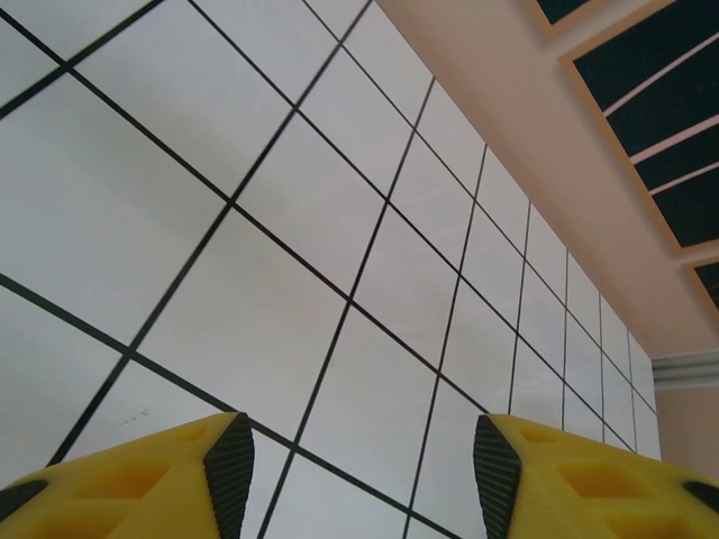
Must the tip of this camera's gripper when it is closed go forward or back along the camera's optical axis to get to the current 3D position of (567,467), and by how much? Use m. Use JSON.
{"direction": "back", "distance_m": 0.023}

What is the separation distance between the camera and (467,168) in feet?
1.52

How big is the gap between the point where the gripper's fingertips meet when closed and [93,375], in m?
0.14

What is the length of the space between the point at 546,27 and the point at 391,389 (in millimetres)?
375

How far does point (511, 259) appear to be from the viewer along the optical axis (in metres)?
0.48

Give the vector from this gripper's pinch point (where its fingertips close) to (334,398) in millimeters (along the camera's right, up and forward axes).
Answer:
(-15, -42, 174)

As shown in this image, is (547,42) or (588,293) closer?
(547,42)

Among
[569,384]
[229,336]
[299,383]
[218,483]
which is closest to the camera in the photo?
[218,483]

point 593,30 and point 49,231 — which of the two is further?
point 593,30

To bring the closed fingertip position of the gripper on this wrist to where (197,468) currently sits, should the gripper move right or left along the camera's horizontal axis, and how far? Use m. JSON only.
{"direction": "left", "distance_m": 0.026}

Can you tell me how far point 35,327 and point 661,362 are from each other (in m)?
0.88

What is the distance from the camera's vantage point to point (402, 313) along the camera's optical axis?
331 millimetres

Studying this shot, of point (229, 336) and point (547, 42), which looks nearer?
point (229, 336)

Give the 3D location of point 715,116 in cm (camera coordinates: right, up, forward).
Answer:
(36.1, 15.7, 44.4)

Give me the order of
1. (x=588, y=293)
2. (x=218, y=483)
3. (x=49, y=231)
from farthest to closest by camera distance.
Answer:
(x=588, y=293) → (x=49, y=231) → (x=218, y=483)

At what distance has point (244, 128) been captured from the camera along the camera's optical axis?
27.7 centimetres

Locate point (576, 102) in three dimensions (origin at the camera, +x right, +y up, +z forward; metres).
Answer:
(0.235, 0.181, 0.472)

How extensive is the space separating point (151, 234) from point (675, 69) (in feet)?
1.60

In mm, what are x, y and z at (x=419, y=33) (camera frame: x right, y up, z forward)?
(64, 247, 456)

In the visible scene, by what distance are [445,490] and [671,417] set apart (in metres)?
0.61

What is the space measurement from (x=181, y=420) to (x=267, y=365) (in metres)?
0.05

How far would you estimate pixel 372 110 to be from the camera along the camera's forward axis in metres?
0.38

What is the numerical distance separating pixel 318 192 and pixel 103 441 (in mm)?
193

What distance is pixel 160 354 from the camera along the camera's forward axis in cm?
20.6

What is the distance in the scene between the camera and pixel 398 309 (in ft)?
1.08

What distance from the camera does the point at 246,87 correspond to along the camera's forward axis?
0.941ft

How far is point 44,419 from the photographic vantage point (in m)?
0.17
